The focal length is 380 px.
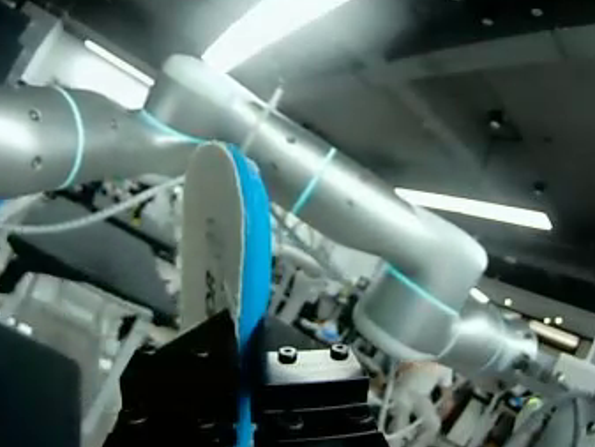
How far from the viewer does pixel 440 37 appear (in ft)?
7.597

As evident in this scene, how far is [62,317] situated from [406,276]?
127.5cm

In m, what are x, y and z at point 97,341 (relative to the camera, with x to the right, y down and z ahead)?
(-0.746, 0.480, 1.244)

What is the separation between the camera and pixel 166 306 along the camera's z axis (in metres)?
1.507

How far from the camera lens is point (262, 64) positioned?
3.794 metres

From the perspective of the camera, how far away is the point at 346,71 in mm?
3204

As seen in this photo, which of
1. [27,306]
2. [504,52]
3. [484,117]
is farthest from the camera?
[484,117]

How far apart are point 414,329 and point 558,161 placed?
349.3 cm

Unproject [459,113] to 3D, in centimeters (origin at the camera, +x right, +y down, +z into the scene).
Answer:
(153.5, -95.9, 313.0)

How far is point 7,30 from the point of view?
4.038 feet

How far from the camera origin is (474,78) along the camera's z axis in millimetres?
2640

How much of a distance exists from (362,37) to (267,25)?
1042 mm

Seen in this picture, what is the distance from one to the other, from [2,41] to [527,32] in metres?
2.907

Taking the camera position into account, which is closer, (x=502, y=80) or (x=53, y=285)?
(x=53, y=285)

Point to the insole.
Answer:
[242, 280]

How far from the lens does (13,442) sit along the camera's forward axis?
0.344m

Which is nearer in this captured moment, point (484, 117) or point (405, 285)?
point (405, 285)

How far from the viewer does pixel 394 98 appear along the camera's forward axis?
3374 mm
